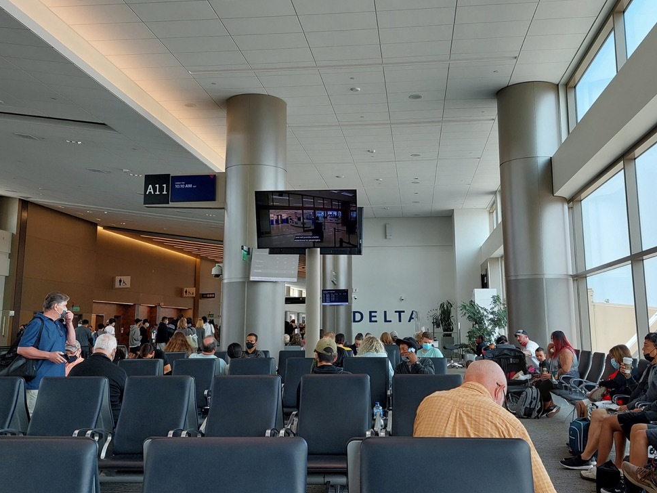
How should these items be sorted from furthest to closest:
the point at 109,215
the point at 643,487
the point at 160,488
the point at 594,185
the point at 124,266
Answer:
the point at 124,266
the point at 109,215
the point at 594,185
the point at 643,487
the point at 160,488

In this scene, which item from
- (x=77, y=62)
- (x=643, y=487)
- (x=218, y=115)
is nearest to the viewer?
(x=643, y=487)

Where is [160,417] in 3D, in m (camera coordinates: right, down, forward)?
(-1.09, 1.11, 3.87)

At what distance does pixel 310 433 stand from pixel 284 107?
884cm

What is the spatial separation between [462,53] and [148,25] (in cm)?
494

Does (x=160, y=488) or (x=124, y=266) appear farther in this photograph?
(x=124, y=266)

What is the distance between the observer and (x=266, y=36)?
9.06 meters

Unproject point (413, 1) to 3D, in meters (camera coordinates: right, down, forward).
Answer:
(1.16, -3.34, 8.08)

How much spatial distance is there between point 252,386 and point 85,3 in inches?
258

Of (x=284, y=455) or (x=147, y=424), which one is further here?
(x=147, y=424)

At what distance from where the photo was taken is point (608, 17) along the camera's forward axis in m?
8.58

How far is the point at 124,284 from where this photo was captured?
27.6m

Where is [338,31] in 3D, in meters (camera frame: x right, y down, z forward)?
(0.16, -3.22, 8.90)

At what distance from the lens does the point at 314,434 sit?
390 cm

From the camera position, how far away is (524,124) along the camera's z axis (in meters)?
10.8

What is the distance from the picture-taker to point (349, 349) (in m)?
9.04

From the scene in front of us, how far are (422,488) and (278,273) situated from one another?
8.90 metres

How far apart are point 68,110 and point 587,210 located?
9.31 m

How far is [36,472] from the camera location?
1.86m

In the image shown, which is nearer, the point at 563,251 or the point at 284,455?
the point at 284,455

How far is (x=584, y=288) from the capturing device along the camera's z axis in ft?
35.7

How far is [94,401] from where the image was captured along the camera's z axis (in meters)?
3.87

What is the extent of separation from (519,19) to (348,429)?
7071 mm
